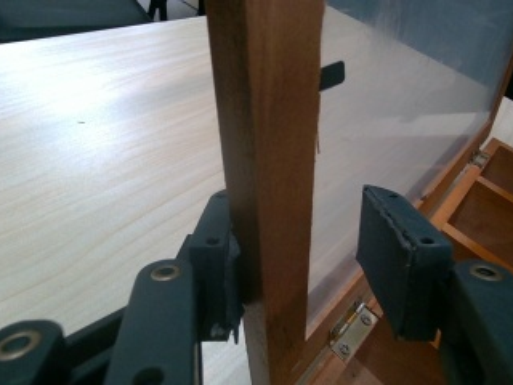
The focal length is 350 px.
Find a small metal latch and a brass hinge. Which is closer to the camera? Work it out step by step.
Small metal latch: pixel (350, 332), depth ≈ 12.9 cm
Brass hinge: pixel (480, 156), depth ≈ 24.8 cm
Compare the depths: 12.9 < 24.8
Answer: small metal latch
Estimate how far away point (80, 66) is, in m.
0.308
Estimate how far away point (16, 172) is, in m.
0.214
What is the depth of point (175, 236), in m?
0.207
